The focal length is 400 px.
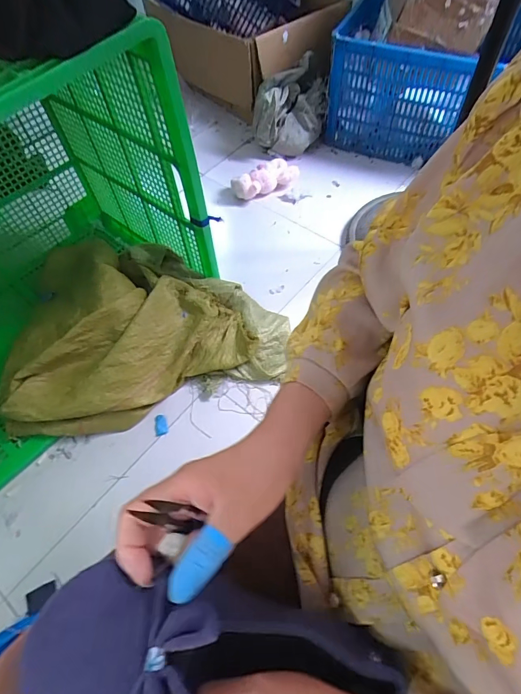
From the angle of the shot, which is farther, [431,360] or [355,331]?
[355,331]

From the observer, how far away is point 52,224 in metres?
1.230

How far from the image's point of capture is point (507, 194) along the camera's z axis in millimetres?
224

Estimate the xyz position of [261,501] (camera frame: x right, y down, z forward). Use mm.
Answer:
(1, 104, 267)

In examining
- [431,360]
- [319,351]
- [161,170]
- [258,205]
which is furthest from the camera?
[258,205]

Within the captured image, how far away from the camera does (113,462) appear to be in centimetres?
93.6

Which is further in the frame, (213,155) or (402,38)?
(213,155)

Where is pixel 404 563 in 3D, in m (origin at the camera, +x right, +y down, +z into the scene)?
(0.097, 0.146, 0.267)

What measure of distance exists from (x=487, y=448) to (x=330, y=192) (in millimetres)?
1354

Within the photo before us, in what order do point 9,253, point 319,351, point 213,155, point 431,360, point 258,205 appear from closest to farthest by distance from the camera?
1. point 431,360
2. point 319,351
3. point 9,253
4. point 258,205
5. point 213,155

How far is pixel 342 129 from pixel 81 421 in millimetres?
1345

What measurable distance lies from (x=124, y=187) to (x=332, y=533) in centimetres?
104.5

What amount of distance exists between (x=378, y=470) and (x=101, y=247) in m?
1.245

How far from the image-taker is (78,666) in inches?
8.83

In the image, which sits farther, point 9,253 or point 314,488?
point 9,253

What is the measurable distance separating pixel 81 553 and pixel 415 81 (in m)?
1.597

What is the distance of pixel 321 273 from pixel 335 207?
0.318 metres

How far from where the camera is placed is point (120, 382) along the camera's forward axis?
36.99 inches

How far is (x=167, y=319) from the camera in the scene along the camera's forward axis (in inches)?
40.08

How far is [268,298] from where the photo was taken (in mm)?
1198

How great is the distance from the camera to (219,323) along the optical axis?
3.462 ft

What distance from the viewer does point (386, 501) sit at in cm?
28.6

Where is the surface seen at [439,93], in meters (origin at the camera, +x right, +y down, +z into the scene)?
(0.555, -0.786, 1.233)
